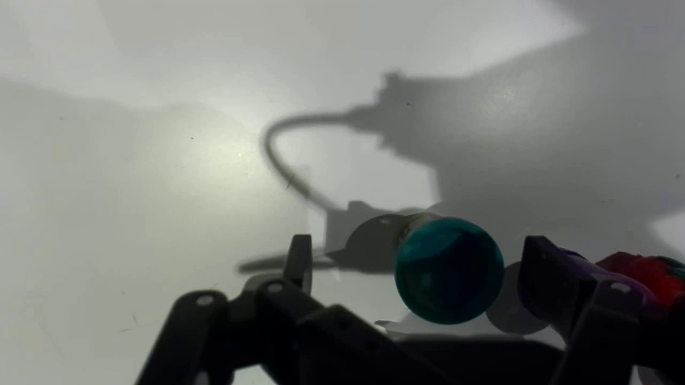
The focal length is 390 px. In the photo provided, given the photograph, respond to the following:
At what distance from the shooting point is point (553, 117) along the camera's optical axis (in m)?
0.227

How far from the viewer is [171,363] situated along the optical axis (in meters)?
0.085

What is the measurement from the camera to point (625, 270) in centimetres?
22.5

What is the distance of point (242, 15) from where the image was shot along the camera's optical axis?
0.221m

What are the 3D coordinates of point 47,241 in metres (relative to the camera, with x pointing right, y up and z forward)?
(-0.179, -0.028, 0.238)

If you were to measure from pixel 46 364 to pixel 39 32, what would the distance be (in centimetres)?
20.2

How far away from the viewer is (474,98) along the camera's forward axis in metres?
0.226

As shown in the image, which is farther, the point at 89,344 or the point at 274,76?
the point at 89,344

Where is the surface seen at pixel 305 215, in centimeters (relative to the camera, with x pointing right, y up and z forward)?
(-2.3, -1.2, 23.5)

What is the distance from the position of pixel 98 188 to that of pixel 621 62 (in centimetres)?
31.1

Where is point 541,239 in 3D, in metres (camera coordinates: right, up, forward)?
(0.075, -0.017, 0.150)

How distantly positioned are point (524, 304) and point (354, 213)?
11.3 centimetres

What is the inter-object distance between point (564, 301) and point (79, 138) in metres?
0.258

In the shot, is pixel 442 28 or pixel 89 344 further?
pixel 89 344

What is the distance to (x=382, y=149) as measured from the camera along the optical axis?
0.230 m

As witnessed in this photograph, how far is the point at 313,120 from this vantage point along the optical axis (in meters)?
0.227

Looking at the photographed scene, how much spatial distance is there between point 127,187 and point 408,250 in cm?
16.9

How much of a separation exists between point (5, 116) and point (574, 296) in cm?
30.0

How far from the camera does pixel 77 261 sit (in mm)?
239

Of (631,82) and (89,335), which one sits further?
(89,335)

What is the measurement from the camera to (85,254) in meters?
0.239
